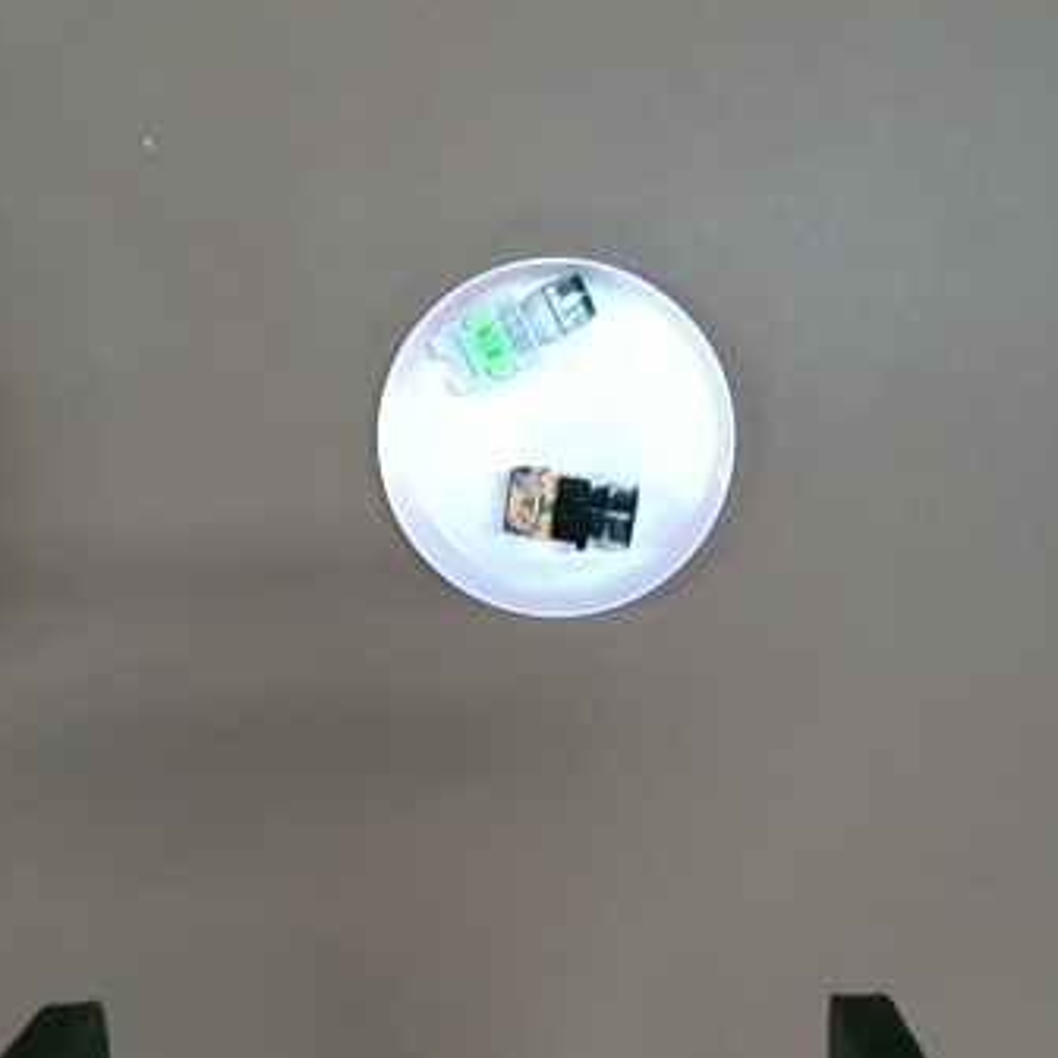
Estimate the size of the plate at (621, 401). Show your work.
True size: about 18.4 cm
Opposite edges: (557, 259), (557, 615)
Size in the image = 615 - 259 = 356 px
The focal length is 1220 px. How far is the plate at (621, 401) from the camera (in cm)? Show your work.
Depth = focal length * true size / size in the image = 1220 * 18.4 / 356 = 63.1 cm
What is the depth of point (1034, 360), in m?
0.631
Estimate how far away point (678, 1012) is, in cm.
69.8
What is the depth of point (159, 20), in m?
0.621
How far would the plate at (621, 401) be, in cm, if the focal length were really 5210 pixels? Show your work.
Depth = focal length * true size / size in the image = 5210 * 18.4 / 356 = 269.3 cm
